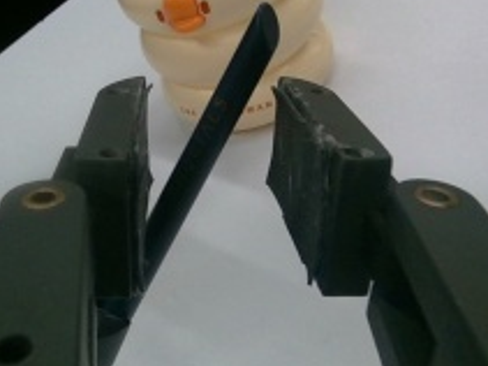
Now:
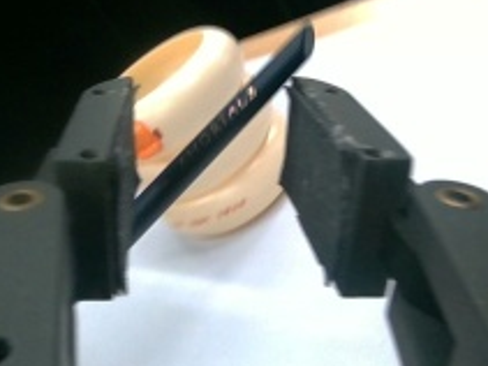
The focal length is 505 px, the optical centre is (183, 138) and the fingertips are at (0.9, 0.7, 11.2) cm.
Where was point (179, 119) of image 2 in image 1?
out of view
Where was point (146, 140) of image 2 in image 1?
[189, 11]
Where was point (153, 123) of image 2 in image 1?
out of view
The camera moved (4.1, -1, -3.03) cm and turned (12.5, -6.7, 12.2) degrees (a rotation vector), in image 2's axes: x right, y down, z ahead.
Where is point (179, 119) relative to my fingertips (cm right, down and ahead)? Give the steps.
In image 1: out of view, so can't triangulate
Depth by eye: about 26.2 cm
Right of the camera = (x - centre x) * depth / focal length = (179 - 183) * 26.2 / 505 = -0.2 cm
Down from the camera = (y - centre y) * depth / focal length = (119 - 138) * 26.2 / 505 = -1.0 cm
From the fingertips = (right, down, depth) - fingertips = (-0.2, -1.0, 26.2) - (0.9, 0.7, 11.2) = (-1.1, -1.7, 15.0) cm
Between the fingers? no
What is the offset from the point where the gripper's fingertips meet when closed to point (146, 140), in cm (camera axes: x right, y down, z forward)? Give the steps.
In image 1: (189, 11)
Lens distortion: small
Corrected for the turn = (189, 11) rotated by (-12.5, 6.7, -12.2) degrees = (232, 118)
Parallax in x = 232 - 146 = 86 px
Pixels from centre = 232 - 183 = 49 px
Depth = (focal length * move right - pixels from centre * move ahead) / parallax = (505 * 4.1 - 49 * (-3.03)) / 86 = (2070.5 - (-148.47)) / 86 = 2218.97 / 86 = 25.8 cm
Right of the camera = (x - centre x) * depth / focal length = (146 - 183) * 25.8 / 505 = -1.9 cm
Down from the camera = (y - centre y) * depth / focal length = (140 - 138) * 25.8 / 505 = 0.1 cm
From the fingertips = (right, down, depth) - fingertips = (-1.9, 0.1, 25.8) - (0.9, 0.7, 11.2) = (-2.8, -0.6, 14.6) cm
Between the fingers? no
